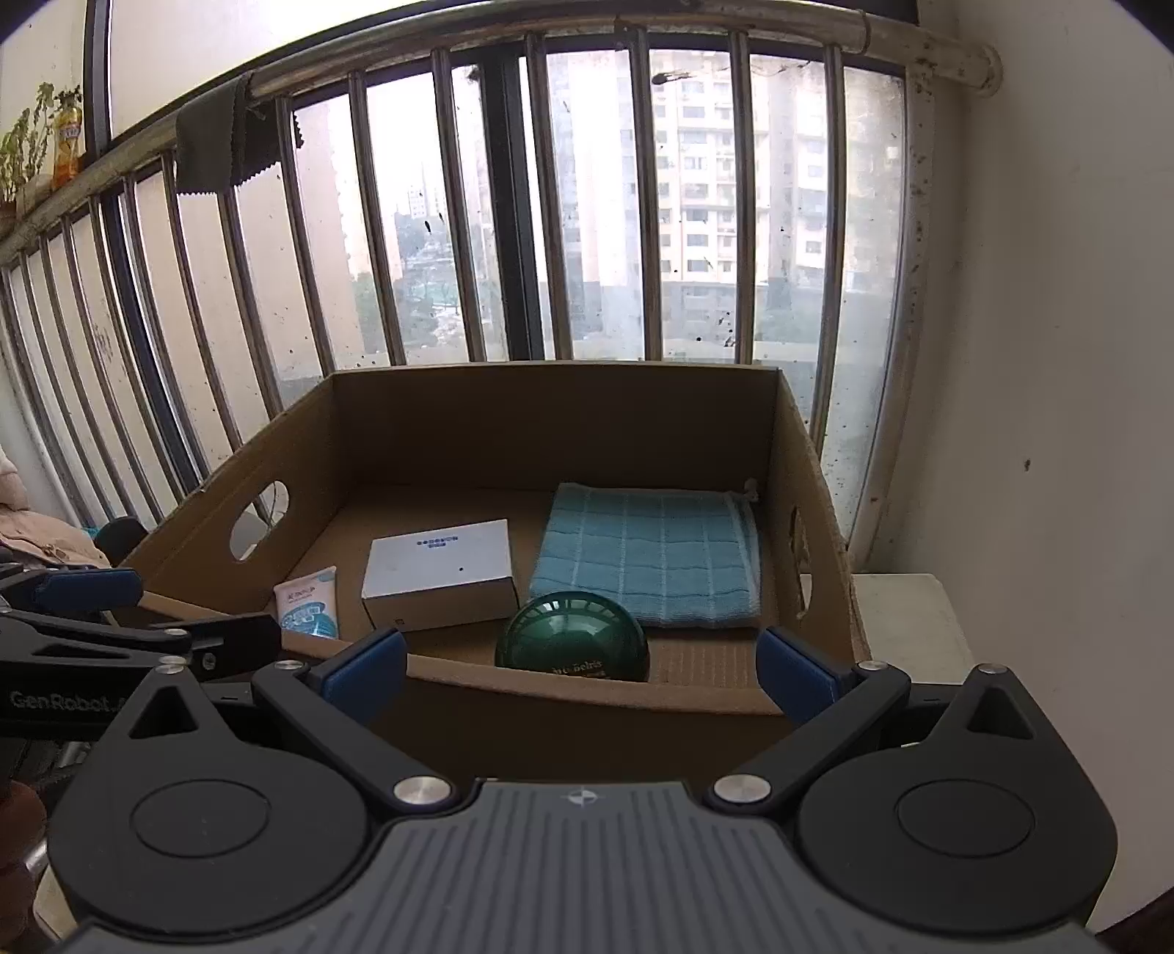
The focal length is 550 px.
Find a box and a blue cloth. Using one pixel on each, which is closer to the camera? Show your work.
Box: pixel (450, 574), depth ≈ 32.1 cm
Blue cloth: pixel (674, 558), depth ≈ 35.6 cm
Comparison: 32.1 < 35.6
Closer to the camera: box
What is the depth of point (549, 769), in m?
0.191
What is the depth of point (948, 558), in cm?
69.1
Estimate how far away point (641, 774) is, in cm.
18.1
